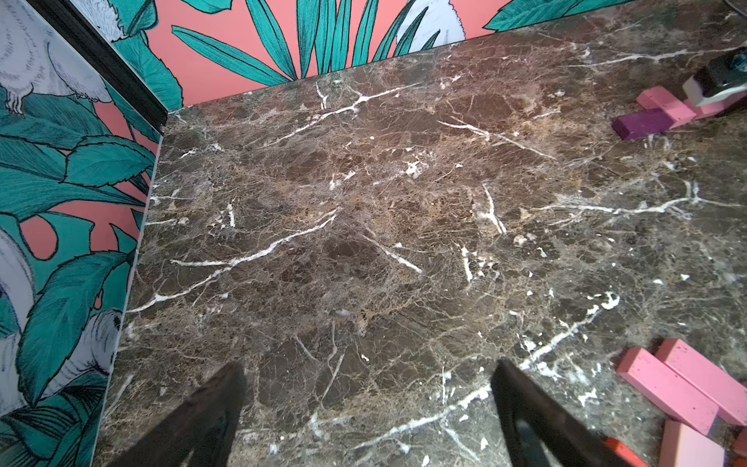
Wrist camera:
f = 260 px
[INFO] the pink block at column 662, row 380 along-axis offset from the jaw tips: 9 centimeters
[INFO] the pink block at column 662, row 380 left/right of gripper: right
